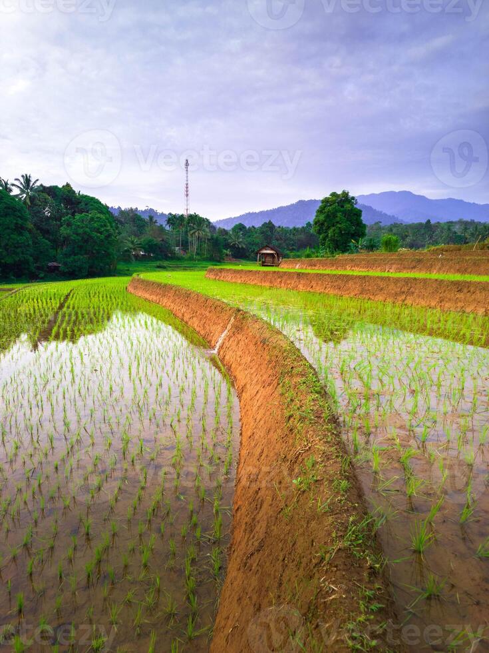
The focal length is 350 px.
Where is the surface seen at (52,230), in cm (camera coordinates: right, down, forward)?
(-2114, -1050, 3844)

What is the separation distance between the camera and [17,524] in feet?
8.72

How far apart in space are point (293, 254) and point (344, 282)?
50.9m

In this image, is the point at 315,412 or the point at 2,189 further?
the point at 2,189

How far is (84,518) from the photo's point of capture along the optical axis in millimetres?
2732

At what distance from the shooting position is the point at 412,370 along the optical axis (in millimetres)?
4734

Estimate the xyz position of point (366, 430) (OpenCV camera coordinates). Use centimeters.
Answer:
(112, 96, 322)

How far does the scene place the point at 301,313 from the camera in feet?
31.6

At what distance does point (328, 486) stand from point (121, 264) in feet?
164

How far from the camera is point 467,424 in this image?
3.25 metres

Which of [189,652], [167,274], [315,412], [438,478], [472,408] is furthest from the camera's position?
[167,274]

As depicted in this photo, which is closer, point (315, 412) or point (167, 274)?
point (315, 412)

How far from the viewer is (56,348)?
311 inches

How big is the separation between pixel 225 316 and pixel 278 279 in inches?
377

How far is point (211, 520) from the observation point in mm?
2754

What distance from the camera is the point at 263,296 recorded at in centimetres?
1366

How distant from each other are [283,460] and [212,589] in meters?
0.98

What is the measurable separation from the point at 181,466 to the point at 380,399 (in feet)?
7.42

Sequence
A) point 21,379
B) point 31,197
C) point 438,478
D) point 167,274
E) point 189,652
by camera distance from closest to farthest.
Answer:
point 189,652 < point 438,478 < point 21,379 < point 167,274 < point 31,197

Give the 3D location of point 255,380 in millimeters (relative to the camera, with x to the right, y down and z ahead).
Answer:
(154, 783, 5051)

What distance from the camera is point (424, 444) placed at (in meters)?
2.95

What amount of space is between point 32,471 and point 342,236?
120 feet

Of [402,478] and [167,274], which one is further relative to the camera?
[167,274]
